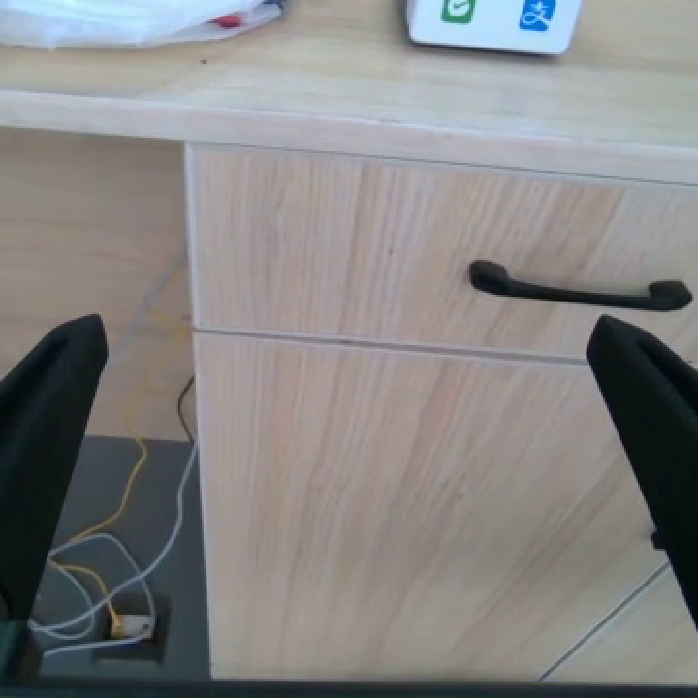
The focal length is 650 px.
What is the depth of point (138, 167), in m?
0.882
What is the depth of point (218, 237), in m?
0.354
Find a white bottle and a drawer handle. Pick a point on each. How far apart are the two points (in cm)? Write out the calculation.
White bottle: pixel (536, 30), depth ≈ 36.8 cm
Drawer handle: pixel (669, 297), depth ≈ 35.4 cm
Gap in the image plane ≈ 16.7 cm
Depth gap = 36.8 − 35.4 = 1.4 cm
Distance = √(gap in the image plane² + depth gap²) = √(16.7² + 1.4²) = 16.8 cm
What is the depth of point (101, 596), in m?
1.136
